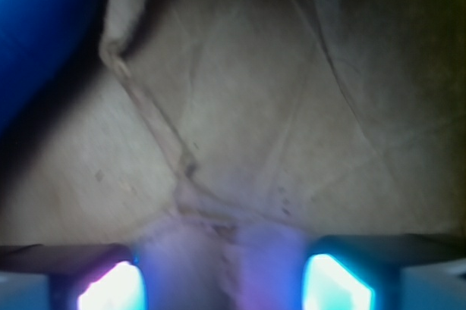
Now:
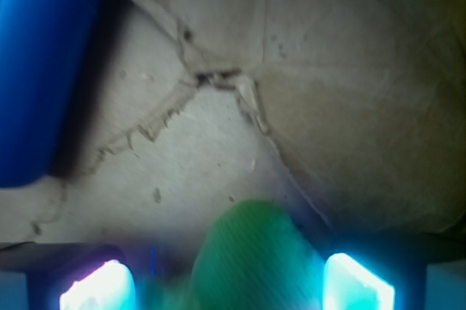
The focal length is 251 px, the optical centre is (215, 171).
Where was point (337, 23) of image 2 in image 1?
[347, 194]
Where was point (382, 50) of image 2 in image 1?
[384, 233]
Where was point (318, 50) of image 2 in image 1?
[322, 217]
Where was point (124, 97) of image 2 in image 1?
[92, 202]
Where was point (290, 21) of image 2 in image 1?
[302, 177]
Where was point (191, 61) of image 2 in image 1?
[186, 192]
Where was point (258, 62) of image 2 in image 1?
[259, 213]
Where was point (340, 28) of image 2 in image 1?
[349, 199]
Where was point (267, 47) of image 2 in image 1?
[272, 199]
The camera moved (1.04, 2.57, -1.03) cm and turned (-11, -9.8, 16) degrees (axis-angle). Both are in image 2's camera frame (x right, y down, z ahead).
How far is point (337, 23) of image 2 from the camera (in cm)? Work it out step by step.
Match in image 1: (347, 194)
Lens distortion: too large to triangulate
Depth by eye ≈ 7.1 cm
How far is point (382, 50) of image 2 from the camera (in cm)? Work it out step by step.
Match in image 1: (384, 233)
Lens distortion: too large to triangulate
Depth by eye ≈ 7.0 cm
